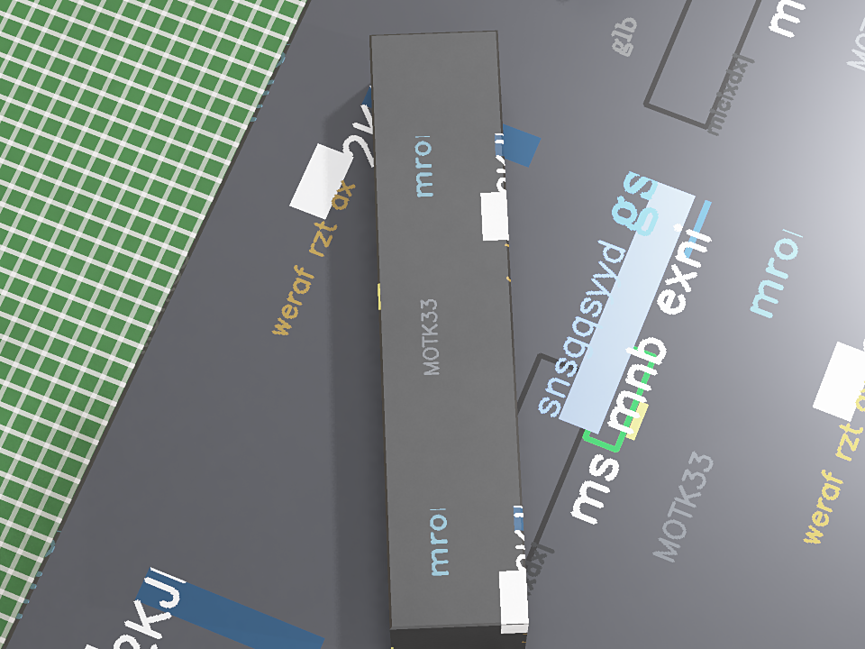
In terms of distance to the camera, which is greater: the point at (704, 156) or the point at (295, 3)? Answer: the point at (295, 3)
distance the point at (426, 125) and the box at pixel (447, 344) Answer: 0.082 metres
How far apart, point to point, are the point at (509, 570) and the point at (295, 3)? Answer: 1.018 metres
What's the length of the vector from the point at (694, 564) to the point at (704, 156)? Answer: 0.154 metres
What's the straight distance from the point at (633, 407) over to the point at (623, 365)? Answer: 0.016 metres
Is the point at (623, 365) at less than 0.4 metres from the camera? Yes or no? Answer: no
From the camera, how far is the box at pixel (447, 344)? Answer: 0.928 metres
